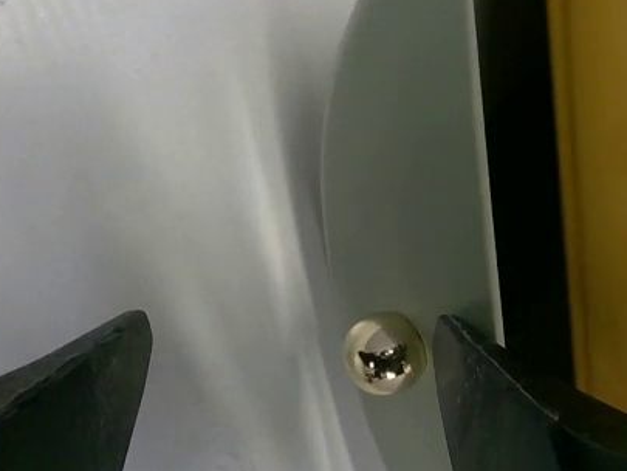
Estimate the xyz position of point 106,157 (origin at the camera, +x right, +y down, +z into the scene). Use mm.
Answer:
(-61, -23, 177)

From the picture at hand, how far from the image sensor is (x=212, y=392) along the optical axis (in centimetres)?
20.8

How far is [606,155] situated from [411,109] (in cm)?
4.0

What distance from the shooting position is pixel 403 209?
5.61 inches

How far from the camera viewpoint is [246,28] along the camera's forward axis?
0.191 metres

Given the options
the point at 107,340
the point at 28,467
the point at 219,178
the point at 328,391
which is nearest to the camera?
the point at 28,467

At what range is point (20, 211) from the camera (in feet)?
0.553

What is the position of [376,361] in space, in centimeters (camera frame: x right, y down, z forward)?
(1.6, 3.1, 14.9)

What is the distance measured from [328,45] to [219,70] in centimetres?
4.0

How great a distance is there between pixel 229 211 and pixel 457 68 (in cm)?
10.1

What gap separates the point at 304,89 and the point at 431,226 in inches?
3.44

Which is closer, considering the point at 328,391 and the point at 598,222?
the point at 598,222

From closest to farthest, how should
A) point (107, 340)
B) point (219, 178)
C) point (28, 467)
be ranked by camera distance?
point (28, 467) → point (107, 340) → point (219, 178)

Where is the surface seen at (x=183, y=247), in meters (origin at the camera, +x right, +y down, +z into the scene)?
(-0.041, 0.004, 0.194)

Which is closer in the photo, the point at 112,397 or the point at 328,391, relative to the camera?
the point at 112,397

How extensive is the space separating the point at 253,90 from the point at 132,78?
0.038m

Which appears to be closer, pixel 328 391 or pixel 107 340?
pixel 107 340

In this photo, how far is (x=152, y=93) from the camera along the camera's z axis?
7.11 inches

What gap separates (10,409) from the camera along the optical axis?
8.5 cm

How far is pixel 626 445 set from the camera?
2.77 inches

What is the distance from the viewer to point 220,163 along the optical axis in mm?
195

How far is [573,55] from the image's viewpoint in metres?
0.120

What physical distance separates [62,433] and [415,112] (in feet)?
0.302
